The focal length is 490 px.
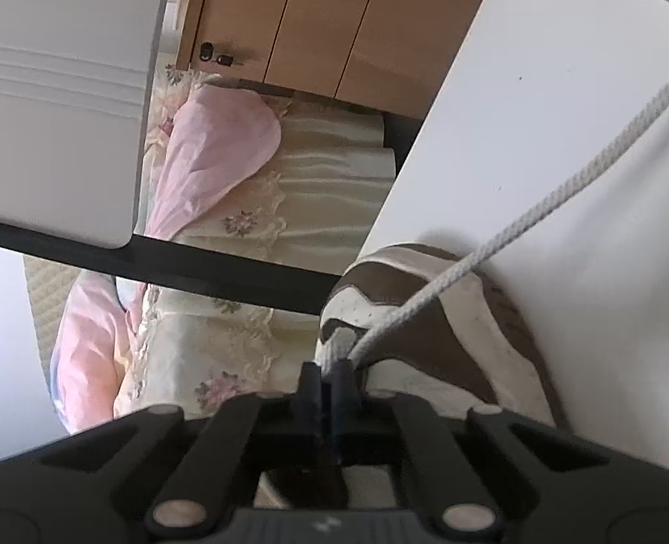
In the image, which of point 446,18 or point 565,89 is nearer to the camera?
point 565,89

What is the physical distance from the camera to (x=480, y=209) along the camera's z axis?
245 millimetres

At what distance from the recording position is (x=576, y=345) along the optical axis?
0.170 metres

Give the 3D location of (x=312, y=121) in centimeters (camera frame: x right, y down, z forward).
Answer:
(-4.9, -33.3, 105.1)

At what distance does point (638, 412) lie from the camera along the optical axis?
0.137 m

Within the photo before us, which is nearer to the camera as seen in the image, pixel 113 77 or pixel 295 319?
pixel 113 77

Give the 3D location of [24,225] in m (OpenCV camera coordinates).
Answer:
(-0.266, -0.039, 0.359)

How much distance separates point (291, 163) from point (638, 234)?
799mm

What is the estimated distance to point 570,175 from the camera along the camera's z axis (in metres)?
0.182

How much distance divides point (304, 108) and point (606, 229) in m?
1.005

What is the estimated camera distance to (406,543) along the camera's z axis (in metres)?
0.052

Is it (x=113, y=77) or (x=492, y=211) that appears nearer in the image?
(x=492, y=211)

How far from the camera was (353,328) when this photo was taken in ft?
0.605

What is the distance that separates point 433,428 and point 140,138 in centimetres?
29.9

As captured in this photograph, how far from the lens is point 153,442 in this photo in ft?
0.250

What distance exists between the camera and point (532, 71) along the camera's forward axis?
0.684ft

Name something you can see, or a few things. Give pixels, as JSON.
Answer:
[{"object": "shoe", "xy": [440, 320]}]

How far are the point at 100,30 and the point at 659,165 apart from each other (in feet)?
0.989
